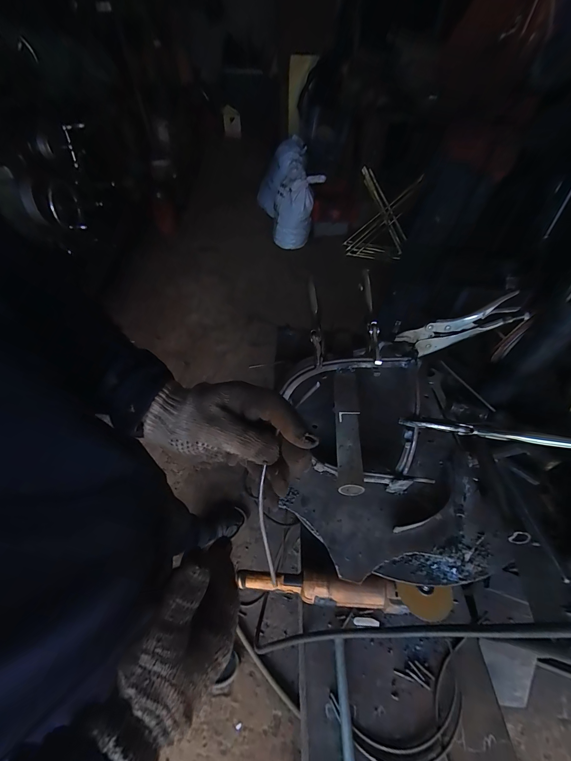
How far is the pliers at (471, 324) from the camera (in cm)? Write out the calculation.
Edges: (395, 341), (518, 294)
Real span across the line of sight ≈ 18.6 cm
Span in the image = √((518 - 395)² + (341 - 294)²) = 132 px
Focal length ≈ 310 px
Depth = focal length × real span / span in the image = 310 × 18.6 / 132 = 43.7 cm
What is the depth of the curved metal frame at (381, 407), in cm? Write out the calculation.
Edges: (280, 393), (420, 393)
Real span across the line of sight ≈ 18.8 cm
Span in the image = 420 - 280 = 140 px
Depth = focal length × real span / span in the image = 310 × 18.8 / 140 = 41.6 cm
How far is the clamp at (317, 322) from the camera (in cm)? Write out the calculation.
Edges: (309, 279), (320, 366)
Real span across the line of sight ≈ 12.9 cm
Span in the image = √((320 - 309)² + (366 - 279)²) = 88 px
Depth = focal length × real span / span in the image = 310 × 12.9 / 88 = 45.4 cm
